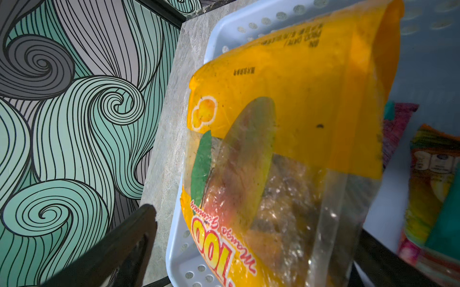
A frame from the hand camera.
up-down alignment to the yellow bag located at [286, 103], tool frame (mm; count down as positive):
-69
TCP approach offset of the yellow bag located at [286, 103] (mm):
15
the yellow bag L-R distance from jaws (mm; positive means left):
-26
